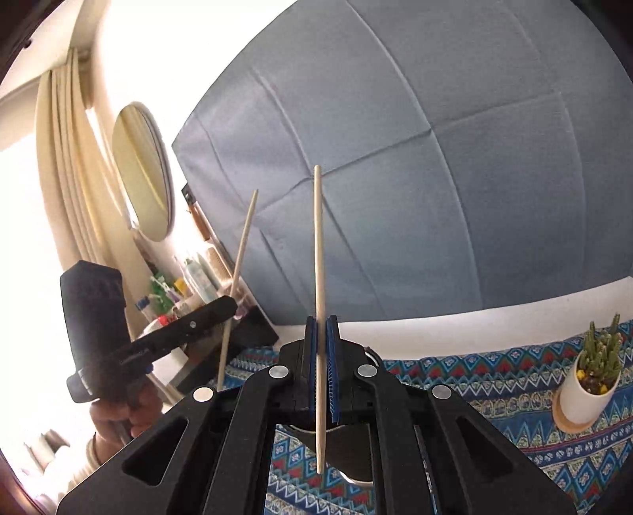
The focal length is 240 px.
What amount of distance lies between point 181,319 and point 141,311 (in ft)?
3.126

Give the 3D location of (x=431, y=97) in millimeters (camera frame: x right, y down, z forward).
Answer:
(149, -213, 233)

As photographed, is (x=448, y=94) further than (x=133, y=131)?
No

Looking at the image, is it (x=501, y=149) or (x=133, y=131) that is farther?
(x=133, y=131)

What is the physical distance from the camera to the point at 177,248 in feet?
2.682

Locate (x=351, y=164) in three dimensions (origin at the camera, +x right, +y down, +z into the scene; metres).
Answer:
(0.055, -0.149, 0.344)

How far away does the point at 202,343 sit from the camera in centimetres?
65.2

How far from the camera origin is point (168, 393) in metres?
0.512

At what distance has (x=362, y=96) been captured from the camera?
279mm

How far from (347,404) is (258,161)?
0.453 m

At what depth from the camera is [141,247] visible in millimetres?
999

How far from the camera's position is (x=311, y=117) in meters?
0.333

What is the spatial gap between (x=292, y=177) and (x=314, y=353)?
0.373 meters

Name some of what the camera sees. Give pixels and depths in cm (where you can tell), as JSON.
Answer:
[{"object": "patterned tablecloth", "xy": [495, 380], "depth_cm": 23.5}, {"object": "potted cactus", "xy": [590, 376]}, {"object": "dark round container", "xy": [340, 448], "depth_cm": 15.5}]

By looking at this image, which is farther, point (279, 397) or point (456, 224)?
point (456, 224)

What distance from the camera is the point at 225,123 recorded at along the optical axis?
16.53 inches

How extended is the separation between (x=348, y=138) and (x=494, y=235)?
10.10 inches

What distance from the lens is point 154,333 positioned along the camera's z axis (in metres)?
0.137
